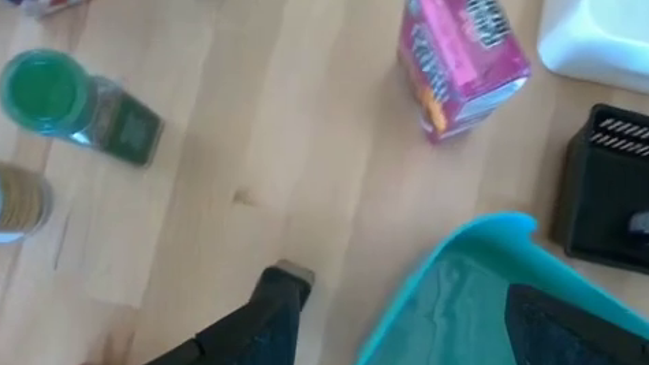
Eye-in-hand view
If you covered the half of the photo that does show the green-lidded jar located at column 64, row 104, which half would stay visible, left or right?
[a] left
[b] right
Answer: b
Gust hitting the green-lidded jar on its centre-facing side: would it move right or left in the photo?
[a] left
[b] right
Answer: a
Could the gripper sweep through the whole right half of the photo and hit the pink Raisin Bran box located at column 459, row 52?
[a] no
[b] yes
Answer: b
